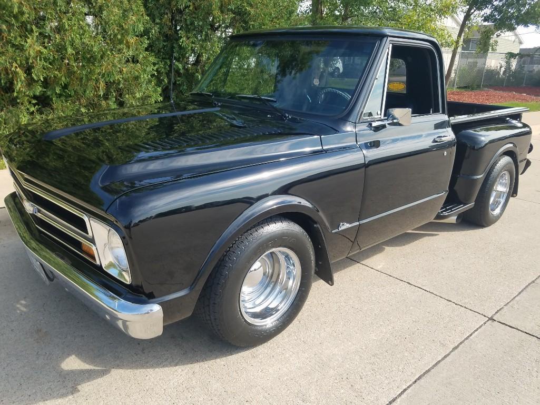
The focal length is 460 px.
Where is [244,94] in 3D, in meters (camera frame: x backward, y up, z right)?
(-3.56, 0.85, -0.20)

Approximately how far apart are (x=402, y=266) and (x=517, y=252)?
129cm

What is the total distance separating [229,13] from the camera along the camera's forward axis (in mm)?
7832

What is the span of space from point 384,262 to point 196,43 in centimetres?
540

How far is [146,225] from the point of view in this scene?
2.09m

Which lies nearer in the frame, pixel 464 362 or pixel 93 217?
pixel 93 217

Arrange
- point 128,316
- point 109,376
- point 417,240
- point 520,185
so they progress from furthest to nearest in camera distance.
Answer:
1. point 520,185
2. point 417,240
3. point 109,376
4. point 128,316

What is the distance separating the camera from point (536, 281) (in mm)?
3842

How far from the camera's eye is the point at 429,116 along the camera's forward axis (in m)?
3.72

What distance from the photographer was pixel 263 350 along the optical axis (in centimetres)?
284

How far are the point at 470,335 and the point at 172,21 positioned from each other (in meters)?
6.81

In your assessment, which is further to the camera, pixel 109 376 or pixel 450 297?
pixel 450 297

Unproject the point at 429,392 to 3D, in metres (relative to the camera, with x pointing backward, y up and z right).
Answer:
(-2.53, -1.06, 0.88)

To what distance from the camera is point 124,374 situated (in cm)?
258

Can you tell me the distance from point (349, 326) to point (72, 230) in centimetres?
186

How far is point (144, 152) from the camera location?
2.39m

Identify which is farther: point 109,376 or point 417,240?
point 417,240

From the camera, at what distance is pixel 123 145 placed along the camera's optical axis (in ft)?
8.34

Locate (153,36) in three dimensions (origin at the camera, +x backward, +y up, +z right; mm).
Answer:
(-7445, 2721, -1903)

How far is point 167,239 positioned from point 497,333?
92.6 inches

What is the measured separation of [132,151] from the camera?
242 centimetres

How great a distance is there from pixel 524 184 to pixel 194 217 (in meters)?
6.40

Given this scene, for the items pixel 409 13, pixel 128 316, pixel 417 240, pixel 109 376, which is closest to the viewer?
pixel 128 316
